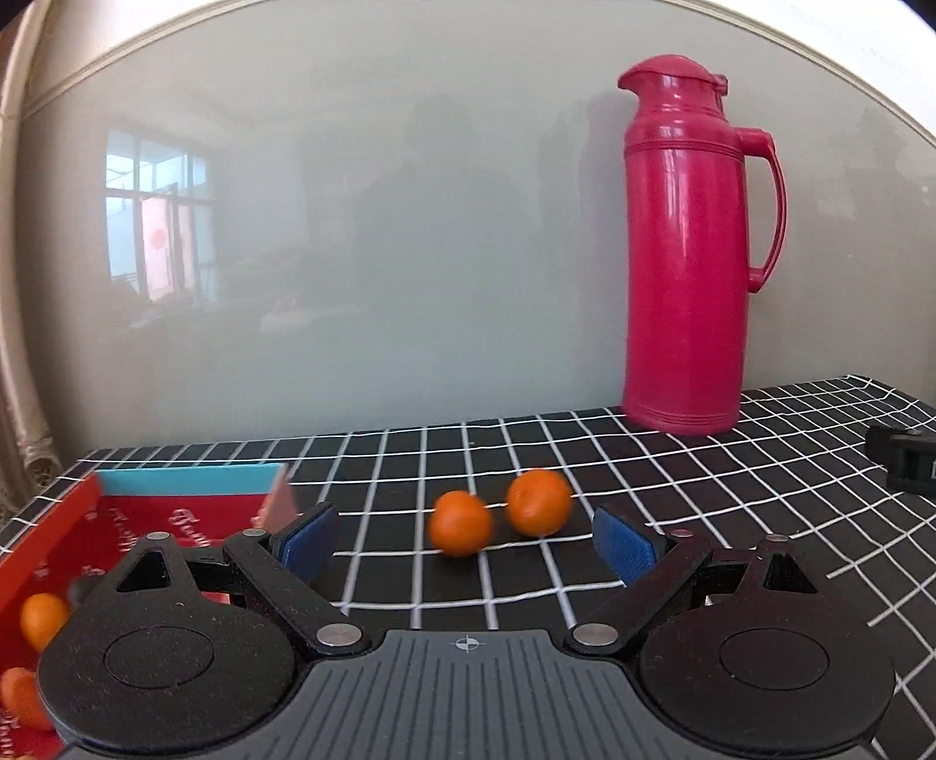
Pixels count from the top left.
**Question:** Which direction, as seen by the camera, would carry the orange fruit located at 537,510 away from the tall red thermos flask rather than toward it: left or right?
**Answer:** left

**Question:** If the robot exchanged the positions of the orange fruit located at 537,510 and the tall red thermos flask, would the tall red thermos flask appear on the right or left of the orange fruit located at 537,510?
**Answer:** left

